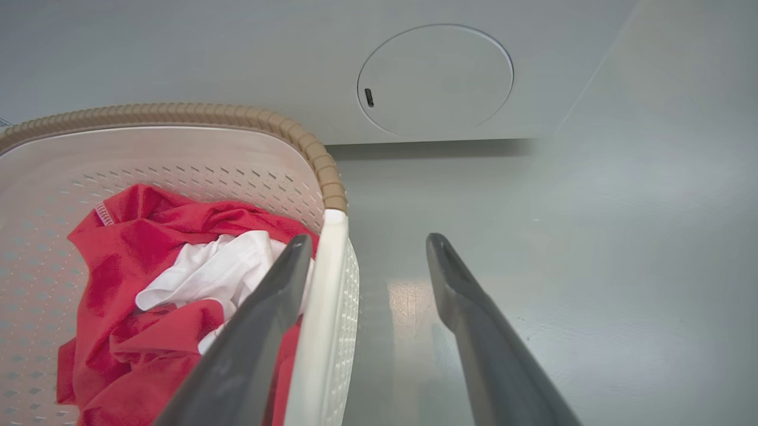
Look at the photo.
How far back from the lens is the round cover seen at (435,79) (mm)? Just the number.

212

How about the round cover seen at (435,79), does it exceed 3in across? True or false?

true

